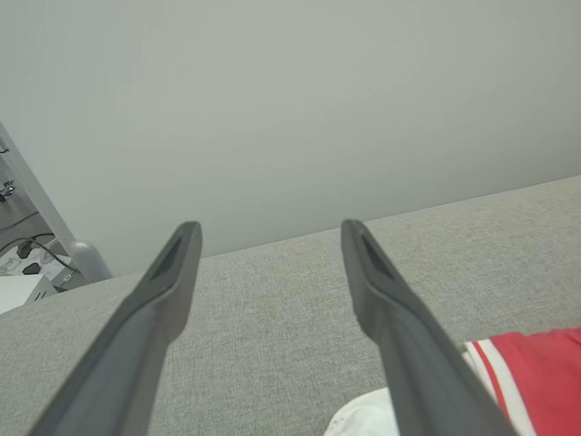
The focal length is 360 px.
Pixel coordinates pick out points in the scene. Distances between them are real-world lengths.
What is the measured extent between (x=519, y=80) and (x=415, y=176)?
18.5 cm

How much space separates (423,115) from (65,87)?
1.563ft

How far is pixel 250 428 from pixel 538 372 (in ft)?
0.558

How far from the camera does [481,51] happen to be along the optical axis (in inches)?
18.32

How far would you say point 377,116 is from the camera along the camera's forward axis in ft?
1.645

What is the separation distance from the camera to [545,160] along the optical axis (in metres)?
0.597

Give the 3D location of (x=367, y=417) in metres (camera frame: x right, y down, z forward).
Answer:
(0.044, 0.115, 0.210)

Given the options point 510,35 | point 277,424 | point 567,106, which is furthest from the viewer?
point 567,106

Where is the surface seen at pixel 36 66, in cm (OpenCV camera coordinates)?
(-30.4, -18.3, 38.7)

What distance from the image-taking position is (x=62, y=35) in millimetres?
372

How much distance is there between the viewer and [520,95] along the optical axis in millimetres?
515

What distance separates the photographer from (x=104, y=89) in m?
0.419

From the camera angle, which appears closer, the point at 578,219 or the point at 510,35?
the point at 578,219

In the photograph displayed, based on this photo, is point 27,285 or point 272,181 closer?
point 272,181

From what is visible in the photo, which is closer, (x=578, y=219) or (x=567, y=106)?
(x=578, y=219)

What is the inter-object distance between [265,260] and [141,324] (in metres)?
0.267

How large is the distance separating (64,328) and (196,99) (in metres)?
0.304

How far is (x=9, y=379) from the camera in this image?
0.258 metres

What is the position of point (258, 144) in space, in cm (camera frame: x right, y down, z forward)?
(-4.6, -10.6, 50.1)

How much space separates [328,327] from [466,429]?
21.1 centimetres

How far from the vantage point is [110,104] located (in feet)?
1.416

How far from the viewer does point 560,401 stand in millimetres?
200

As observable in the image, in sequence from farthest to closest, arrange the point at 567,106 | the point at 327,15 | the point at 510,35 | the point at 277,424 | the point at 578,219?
the point at 567,106 → the point at 510,35 → the point at 327,15 → the point at 578,219 → the point at 277,424
